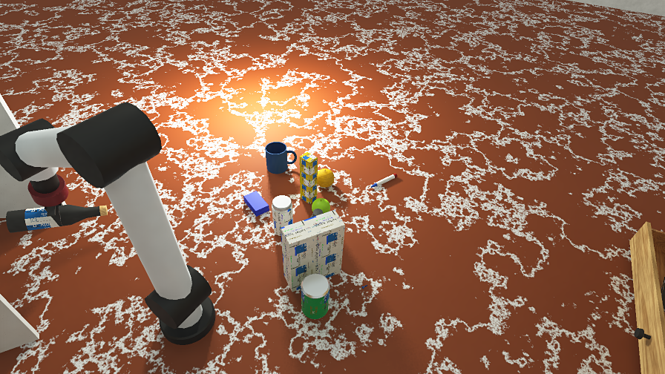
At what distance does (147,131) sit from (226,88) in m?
1.399

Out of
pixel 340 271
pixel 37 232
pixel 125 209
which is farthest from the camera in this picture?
pixel 37 232

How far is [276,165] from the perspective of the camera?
1.435 metres

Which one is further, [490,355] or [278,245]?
[278,245]

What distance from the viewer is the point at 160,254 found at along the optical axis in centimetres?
77.3

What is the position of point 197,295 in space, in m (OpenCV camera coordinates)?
(-0.322, 0.259, 0.907)

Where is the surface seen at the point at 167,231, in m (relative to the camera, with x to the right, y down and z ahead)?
(-0.331, 0.089, 0.765)

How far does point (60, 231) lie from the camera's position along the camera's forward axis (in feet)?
3.971

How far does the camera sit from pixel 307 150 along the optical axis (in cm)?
158.4

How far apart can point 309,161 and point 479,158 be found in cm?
77.9

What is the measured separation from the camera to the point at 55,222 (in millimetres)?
1070

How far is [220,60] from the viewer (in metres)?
2.190

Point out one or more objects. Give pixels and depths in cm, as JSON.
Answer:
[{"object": "box", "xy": [308, 177], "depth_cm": 127.0}, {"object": "bottle", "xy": [42, 221], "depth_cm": 105.5}, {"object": "mug", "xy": [277, 159], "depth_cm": 142.0}, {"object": "jar", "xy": [281, 213], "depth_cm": 115.6}]

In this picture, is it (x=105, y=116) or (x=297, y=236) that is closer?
(x=105, y=116)

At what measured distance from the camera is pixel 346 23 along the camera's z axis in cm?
272.9

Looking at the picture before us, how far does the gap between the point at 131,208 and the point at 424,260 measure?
0.838m

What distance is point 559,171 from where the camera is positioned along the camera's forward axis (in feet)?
5.082

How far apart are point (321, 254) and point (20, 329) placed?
739mm
